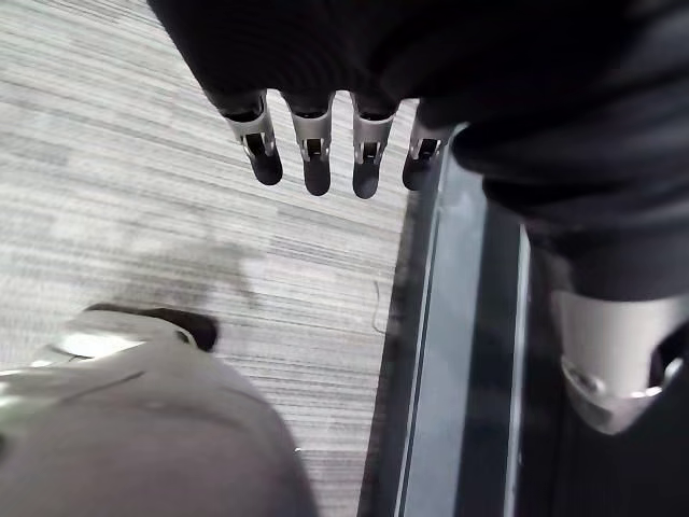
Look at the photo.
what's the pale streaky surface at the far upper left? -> the floor
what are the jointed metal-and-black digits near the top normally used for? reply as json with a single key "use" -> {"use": "gripping and handling objects"}
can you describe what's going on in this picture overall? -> a black and silver robot hand hangs over a pale grey, streaky floor, with its fingers pointing down into view. a smooth, rounded grey part fills the lower left, and a long dark structure with a lighter grey strip runs down the right side. parts of the image are a bit blurry and nothing is being held.
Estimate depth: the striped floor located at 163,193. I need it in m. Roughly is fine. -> 0.55 m.
